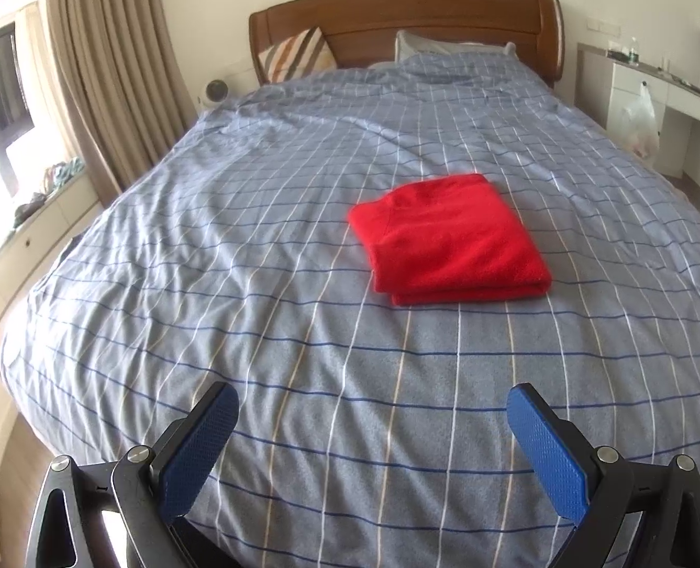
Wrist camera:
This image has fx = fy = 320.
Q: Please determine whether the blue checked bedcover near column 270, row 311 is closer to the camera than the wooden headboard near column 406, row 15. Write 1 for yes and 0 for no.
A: 1
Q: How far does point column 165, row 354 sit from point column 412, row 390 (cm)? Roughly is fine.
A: 28 centimeters
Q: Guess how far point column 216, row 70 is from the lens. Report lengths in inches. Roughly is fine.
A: 69 inches
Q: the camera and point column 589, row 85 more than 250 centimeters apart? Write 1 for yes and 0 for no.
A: 0
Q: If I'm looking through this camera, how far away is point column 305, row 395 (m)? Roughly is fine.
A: 0.27 meters
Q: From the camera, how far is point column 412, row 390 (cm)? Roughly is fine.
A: 25 centimeters
